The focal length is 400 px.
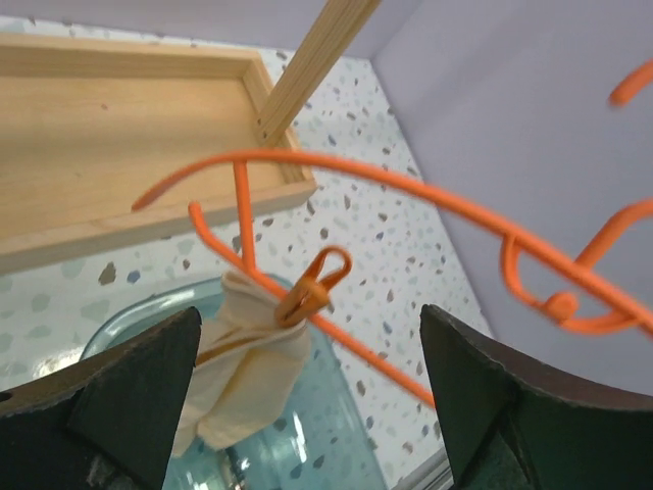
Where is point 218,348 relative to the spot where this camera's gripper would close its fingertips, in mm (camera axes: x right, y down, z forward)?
(-59, 34, 84)

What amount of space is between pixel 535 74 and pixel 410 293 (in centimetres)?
39.1

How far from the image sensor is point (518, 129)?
636 millimetres

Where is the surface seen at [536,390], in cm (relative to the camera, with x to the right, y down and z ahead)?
(3.7, 2.6, 7.2)

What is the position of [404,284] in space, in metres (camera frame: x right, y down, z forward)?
(0.119, 0.060, 0.663)

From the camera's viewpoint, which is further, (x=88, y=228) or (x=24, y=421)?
(x=88, y=228)

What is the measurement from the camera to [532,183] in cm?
63.6

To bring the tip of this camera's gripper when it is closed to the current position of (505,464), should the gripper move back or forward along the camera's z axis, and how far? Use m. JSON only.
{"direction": "back", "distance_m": 0.068}

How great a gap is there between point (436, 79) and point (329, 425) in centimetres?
61.8

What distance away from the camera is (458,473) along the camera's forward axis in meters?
0.11

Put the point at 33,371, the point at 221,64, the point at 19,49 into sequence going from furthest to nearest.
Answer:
the point at 221,64 > the point at 19,49 > the point at 33,371

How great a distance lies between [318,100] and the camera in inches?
27.97

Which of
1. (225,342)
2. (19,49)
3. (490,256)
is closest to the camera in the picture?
(225,342)

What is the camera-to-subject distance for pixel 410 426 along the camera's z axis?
0.57 metres

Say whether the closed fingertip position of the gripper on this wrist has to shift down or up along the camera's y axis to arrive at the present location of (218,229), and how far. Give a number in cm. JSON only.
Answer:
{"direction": "up", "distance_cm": 4.9}

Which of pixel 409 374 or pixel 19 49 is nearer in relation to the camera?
pixel 19 49

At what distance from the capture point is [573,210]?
0.59m

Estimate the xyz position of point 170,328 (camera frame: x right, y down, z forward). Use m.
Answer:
(-0.050, 0.025, 0.122)

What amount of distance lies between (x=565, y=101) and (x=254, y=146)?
462mm

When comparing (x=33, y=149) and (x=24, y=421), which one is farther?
(x=33, y=149)

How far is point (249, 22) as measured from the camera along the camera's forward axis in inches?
24.49

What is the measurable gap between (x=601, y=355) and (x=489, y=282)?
20.4 centimetres

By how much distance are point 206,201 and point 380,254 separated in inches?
11.88

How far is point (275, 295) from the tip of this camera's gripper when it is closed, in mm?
61

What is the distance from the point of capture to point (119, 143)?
0.48 m

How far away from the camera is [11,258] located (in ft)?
1.18

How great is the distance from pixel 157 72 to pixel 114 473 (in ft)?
1.83
